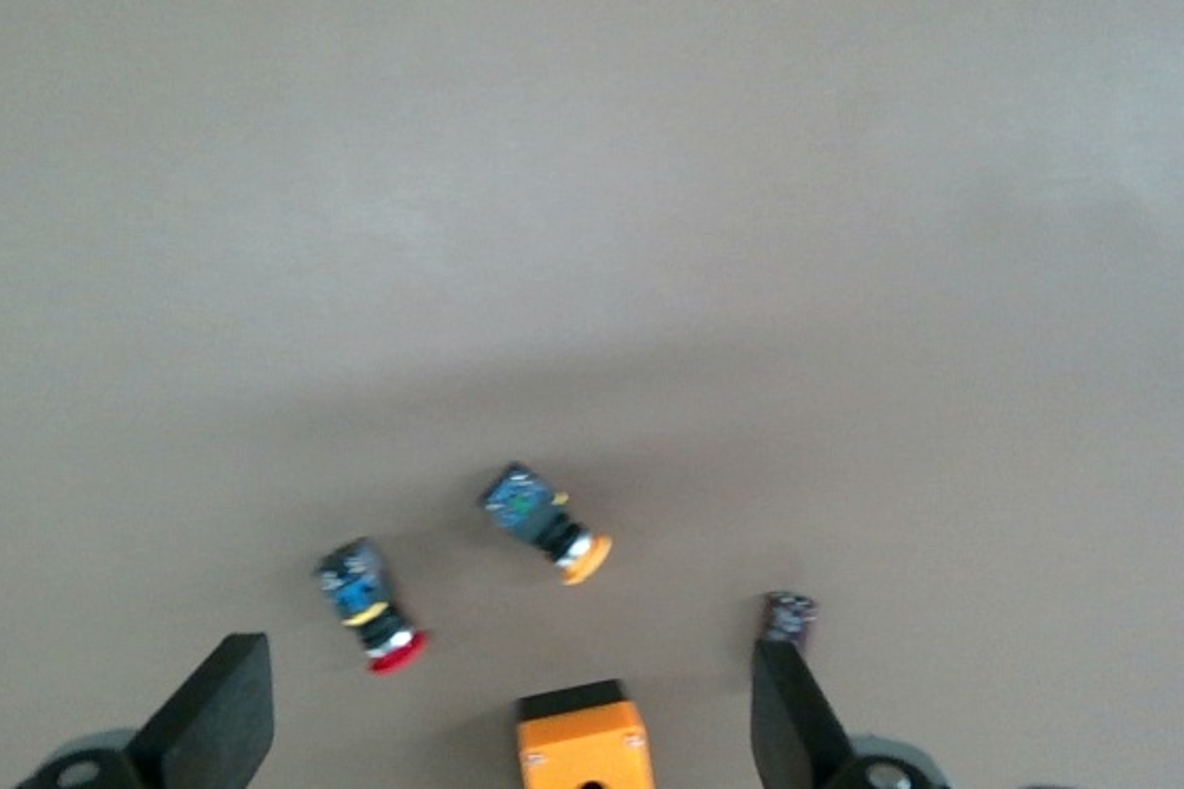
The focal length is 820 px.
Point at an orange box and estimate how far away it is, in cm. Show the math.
Location: (580, 734)
Edge pixels: (525, 782), (649, 760)
Apparent span = √((649 − 525)² + (782 − 760)²) = 126 px
True span ≈ 7.6 cm
Distance from the camera = focal length × true span ÷ apparent span = 820 × 7.6 ÷ 126 = 49.5 cm
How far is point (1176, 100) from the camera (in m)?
0.569
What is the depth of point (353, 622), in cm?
49.3
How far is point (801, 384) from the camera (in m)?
0.552
